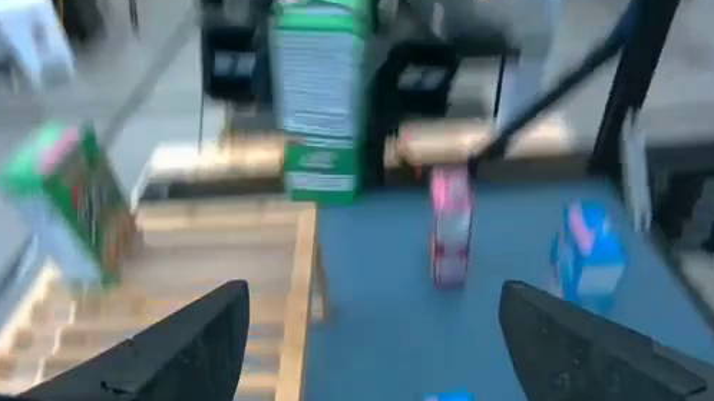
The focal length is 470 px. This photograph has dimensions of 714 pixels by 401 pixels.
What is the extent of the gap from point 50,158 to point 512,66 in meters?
0.923

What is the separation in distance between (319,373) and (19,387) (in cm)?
27.8

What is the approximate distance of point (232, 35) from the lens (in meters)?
0.335

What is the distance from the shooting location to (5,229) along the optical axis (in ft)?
6.644

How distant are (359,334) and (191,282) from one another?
22.3 centimetres

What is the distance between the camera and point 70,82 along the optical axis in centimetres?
331.4

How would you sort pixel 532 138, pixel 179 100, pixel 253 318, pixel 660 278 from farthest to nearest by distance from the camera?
1. pixel 179 100
2. pixel 532 138
3. pixel 660 278
4. pixel 253 318

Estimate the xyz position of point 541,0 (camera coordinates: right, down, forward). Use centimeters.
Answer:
(56.9, -62.0, 149.0)

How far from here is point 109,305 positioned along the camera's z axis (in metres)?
0.372

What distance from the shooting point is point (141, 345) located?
0.070 meters

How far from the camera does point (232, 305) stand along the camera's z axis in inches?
3.57

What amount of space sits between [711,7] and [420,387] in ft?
13.920

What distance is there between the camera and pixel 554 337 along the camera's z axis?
0.280ft

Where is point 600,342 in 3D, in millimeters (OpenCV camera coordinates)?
(38, 23, 74)

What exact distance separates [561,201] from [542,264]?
0.139 metres

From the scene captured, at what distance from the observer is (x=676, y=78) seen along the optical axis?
273.6 centimetres

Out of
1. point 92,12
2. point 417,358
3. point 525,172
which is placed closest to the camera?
point 417,358

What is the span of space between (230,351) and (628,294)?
0.586 meters

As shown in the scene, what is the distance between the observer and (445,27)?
103.4 cm

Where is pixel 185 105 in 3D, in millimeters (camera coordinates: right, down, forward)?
(-1082, -598, 2890)

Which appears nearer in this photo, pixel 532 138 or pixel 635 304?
pixel 635 304

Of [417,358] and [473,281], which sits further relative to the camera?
[473,281]

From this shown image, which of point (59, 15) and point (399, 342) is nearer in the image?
point (399, 342)
